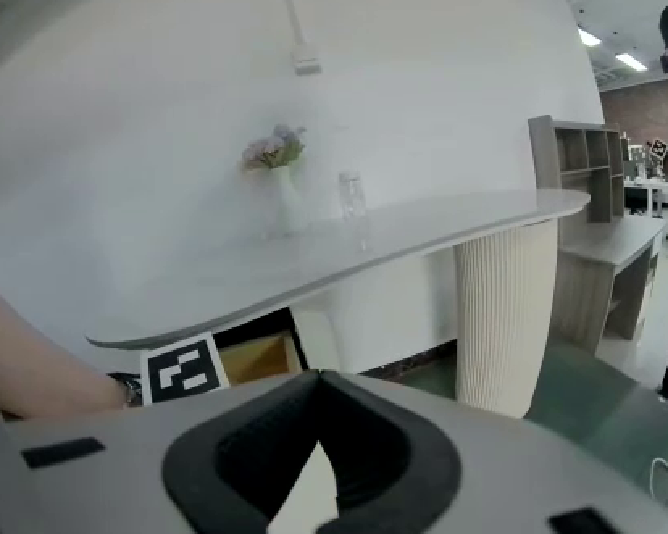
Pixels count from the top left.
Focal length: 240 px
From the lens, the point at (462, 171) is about 87.9 centimeters away.
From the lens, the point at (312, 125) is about 75.1 centimeters away.
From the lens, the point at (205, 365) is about 17.0 centimeters away.
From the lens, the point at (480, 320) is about 61.2 centimeters away.
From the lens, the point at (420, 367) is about 108.3 centimeters away.
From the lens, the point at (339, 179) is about 73.5 centimeters away.
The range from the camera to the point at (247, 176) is 75.8 centimeters.
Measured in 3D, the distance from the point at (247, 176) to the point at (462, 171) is 82.2 centimeters.
